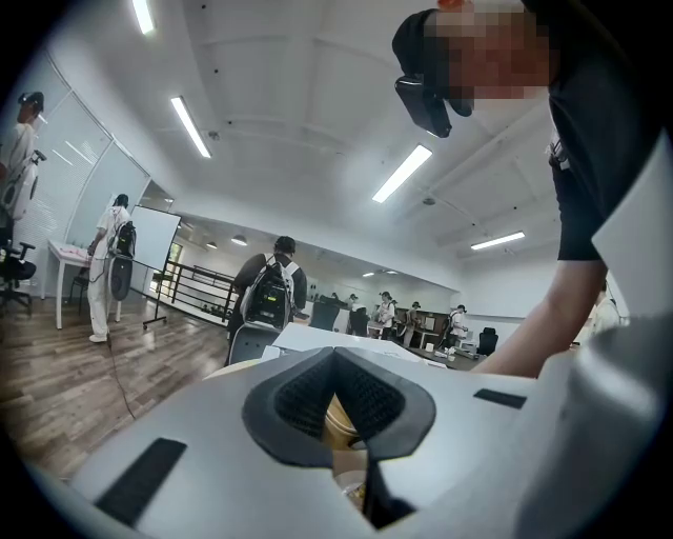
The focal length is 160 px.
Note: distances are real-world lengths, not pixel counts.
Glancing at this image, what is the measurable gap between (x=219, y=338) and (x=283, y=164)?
3.889m

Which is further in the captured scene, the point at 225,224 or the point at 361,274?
the point at 361,274

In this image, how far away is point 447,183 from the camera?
2479 mm

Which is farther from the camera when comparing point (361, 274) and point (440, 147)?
point (361, 274)

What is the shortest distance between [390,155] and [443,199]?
59.96 inches

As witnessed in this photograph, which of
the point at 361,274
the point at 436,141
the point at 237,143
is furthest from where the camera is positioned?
the point at 361,274

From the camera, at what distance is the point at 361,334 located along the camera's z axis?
2.925 metres

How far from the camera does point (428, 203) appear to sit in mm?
2224

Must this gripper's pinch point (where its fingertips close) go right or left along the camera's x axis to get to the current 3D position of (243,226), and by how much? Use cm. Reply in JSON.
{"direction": "left", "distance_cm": 200.3}

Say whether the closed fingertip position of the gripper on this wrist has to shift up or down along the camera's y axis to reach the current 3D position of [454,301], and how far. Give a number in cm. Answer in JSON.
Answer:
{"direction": "down", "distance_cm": 101.2}

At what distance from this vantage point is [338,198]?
3.768 meters

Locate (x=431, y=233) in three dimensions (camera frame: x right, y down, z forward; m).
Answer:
(2.819, -1.076, 4.133)

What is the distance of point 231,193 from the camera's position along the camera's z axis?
3.165 m

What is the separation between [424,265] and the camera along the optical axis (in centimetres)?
418.2

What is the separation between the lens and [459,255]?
4.527 metres

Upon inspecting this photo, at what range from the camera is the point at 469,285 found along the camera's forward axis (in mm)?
4253

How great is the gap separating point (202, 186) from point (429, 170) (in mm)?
5031

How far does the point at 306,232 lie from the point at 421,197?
269.0 centimetres

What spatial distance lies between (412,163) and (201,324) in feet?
15.273

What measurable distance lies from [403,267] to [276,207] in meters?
3.476

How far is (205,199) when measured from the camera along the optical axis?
2981 millimetres

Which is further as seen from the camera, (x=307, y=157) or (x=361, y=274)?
(x=361, y=274)

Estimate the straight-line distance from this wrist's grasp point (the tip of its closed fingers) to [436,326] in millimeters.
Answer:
6055

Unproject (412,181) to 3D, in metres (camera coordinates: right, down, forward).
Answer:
(1.591, -1.803, 2.798)

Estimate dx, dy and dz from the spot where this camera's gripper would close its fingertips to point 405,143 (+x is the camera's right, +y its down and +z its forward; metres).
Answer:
(1.168, -2.153, 1.988)

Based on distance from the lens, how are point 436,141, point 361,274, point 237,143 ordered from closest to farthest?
point 436,141 → point 237,143 → point 361,274

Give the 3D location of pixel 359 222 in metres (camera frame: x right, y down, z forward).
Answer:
(0.615, -1.185, 3.834)
